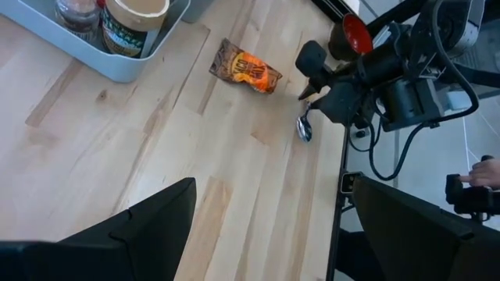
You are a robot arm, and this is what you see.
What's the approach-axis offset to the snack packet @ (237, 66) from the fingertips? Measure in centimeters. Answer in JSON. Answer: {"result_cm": 36.1}
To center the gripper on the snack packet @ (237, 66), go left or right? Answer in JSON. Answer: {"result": "left"}
